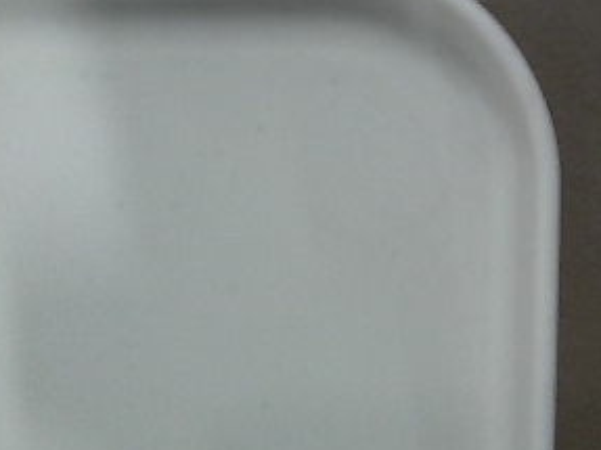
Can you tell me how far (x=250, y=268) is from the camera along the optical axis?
0.498 ft

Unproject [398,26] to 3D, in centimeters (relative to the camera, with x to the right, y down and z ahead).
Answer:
(1.5, -3.0, 14.3)

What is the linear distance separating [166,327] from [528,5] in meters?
0.074

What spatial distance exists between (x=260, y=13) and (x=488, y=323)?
59mm

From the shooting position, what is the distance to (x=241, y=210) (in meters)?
0.151

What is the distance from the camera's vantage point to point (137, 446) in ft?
0.519

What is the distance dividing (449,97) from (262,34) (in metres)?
0.030

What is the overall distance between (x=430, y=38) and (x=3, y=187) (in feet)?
0.226

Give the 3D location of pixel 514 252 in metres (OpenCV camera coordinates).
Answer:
(0.032, 0.004, 0.145)

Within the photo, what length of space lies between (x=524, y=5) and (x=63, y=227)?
78mm

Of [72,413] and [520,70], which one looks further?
[72,413]

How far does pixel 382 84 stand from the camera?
145 mm

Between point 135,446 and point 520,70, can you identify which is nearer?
point 520,70

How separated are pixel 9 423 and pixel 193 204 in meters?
0.045

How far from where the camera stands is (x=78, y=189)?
0.505 ft

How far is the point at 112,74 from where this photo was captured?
15.1 centimetres

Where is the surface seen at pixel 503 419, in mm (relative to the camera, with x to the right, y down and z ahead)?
(31, 30, 149)

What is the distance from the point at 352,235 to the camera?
14.9 cm

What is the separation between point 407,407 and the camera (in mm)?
151

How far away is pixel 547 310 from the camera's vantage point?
5.62 inches
